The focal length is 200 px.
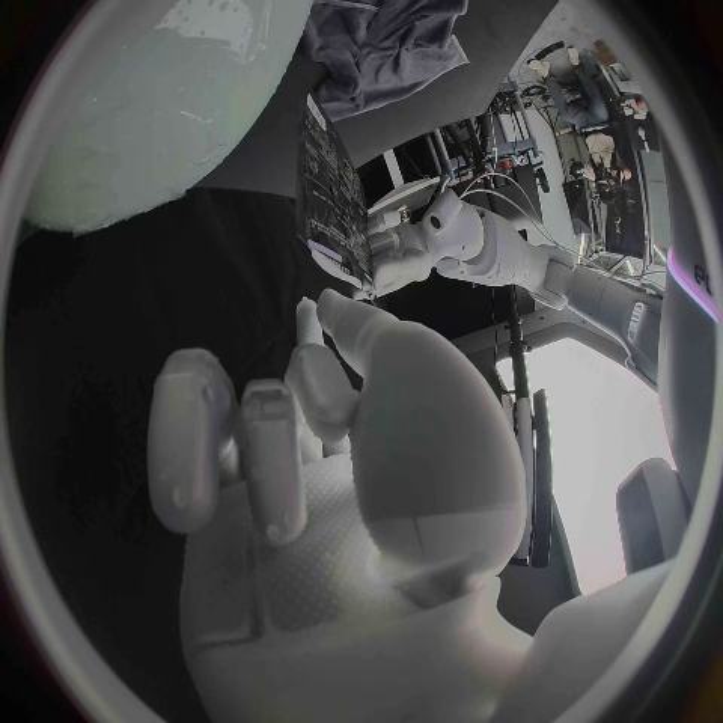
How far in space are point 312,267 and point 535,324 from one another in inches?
117.83

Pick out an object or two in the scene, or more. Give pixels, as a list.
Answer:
- balloon (149,106)
- packet (336,198)

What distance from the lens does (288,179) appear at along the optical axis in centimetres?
39.3

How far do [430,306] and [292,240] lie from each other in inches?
86.76

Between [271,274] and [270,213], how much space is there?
0.287 meters

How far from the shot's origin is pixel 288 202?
1009mm

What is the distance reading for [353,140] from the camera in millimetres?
366

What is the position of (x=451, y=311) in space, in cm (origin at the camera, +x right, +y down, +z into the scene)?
(134.7, -55.7, 263.3)

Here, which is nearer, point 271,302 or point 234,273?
point 234,273

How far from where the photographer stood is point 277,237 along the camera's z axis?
34.98 inches

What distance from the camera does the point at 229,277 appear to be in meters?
0.607

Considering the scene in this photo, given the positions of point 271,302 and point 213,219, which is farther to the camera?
point 271,302

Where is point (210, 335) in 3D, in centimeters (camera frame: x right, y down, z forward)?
(-43.8, -6.1, 51.7)

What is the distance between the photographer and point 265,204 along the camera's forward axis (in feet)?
2.701

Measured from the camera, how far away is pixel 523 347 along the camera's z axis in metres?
0.506

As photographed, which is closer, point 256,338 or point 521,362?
point 521,362

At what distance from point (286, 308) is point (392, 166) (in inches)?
46.75

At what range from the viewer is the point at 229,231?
2.016ft
